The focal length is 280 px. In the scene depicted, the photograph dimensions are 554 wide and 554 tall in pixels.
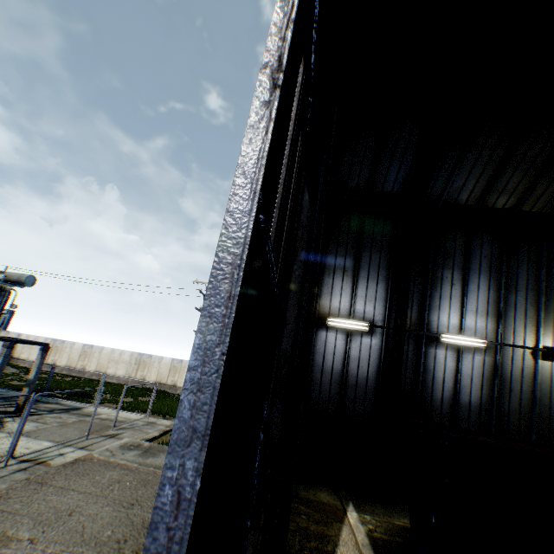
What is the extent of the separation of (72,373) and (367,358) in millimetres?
35025

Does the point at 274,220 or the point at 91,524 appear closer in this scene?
the point at 274,220

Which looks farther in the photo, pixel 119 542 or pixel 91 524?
pixel 91 524

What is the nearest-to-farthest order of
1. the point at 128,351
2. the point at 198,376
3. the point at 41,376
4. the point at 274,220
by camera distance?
1. the point at 198,376
2. the point at 274,220
3. the point at 41,376
4. the point at 128,351

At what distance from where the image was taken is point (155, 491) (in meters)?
7.85

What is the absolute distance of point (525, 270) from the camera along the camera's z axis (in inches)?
441

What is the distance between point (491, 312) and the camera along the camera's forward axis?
1115cm

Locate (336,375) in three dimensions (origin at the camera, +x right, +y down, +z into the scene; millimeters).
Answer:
(2443, 4048, 11414)

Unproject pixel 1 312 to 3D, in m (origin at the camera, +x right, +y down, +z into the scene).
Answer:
(-15.92, 2.07, 15.99)

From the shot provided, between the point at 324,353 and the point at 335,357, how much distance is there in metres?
0.48

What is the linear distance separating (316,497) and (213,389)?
10167mm

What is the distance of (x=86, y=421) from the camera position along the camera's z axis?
15.0 m

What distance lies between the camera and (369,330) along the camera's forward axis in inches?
452

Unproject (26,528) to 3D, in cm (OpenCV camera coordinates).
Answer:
(-504, 505, 557)

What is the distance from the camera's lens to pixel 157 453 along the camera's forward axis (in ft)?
35.2

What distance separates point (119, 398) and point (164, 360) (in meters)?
8.39

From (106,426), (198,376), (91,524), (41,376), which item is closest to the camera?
(198,376)

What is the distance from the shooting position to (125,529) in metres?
6.02

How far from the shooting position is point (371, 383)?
1126 centimetres

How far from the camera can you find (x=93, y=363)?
32.2 meters

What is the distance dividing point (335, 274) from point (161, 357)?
89.6ft

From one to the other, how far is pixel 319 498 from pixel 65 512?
23.3 feet

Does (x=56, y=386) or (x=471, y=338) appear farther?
(x=56, y=386)
